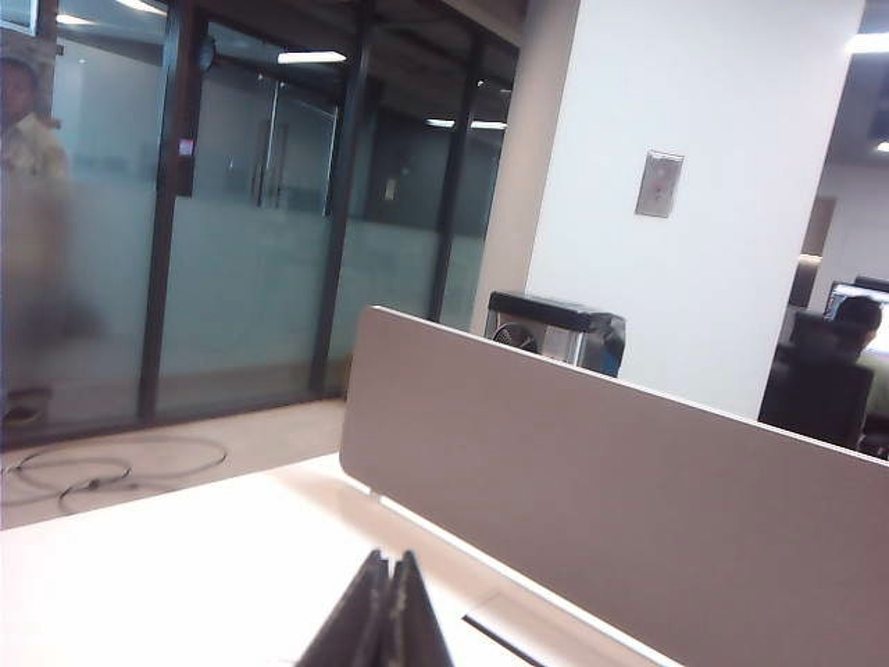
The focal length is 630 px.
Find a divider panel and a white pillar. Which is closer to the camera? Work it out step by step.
Divider panel: at (627, 485), depth ~ 83.0 cm
White pillar: at (696, 181), depth ~ 214.3 cm
Comparison: 83.0 < 214.3
Closer: divider panel
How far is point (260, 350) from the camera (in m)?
3.70
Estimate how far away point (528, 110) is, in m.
2.34
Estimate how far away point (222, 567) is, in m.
0.88
